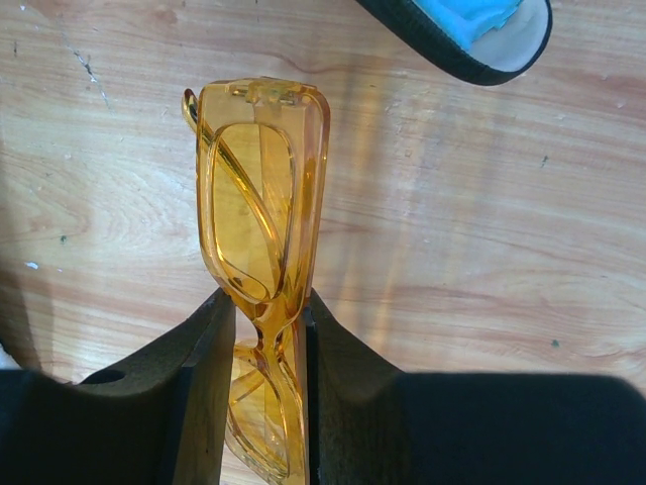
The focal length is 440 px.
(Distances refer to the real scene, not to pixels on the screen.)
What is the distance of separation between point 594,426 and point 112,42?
0.200m

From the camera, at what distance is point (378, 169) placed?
18.1cm

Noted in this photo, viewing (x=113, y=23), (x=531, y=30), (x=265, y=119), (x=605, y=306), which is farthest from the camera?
(x=605, y=306)

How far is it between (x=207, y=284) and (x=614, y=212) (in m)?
0.174

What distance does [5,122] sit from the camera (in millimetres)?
186

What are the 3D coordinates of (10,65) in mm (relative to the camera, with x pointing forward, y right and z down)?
(178, -138, -78)

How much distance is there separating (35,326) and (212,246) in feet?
0.538

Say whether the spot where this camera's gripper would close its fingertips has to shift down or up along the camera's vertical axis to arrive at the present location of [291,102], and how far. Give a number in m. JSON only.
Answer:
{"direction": "up", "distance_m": 0.056}

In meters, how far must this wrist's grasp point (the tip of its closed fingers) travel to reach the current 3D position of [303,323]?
0.038

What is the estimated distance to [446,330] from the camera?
0.202 m

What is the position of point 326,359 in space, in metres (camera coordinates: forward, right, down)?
(0.084, 0.001, 0.023)

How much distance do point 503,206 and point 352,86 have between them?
7.7 centimetres

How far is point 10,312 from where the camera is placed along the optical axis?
0.727 feet

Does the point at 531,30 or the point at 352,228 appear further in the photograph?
the point at 352,228

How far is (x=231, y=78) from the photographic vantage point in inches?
6.80

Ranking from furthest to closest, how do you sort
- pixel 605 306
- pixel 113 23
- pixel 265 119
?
pixel 605 306
pixel 113 23
pixel 265 119

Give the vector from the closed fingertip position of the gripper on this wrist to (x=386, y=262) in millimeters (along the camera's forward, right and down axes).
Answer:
(46, 46, -10)

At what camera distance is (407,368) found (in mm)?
210

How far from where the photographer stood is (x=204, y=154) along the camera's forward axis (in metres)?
0.121

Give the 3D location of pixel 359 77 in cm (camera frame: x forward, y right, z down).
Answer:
(16.9, 1.4, -6.4)

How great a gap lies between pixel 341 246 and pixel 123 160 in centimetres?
10.5

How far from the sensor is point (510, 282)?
0.192 m

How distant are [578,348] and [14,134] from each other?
273 millimetres

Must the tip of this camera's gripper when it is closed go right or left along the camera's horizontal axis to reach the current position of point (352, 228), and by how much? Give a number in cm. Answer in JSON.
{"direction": "right", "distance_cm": 3.2}

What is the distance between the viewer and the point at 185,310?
21.1 centimetres

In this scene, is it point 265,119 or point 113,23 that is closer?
point 265,119

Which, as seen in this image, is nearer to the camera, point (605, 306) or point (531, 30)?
point (531, 30)
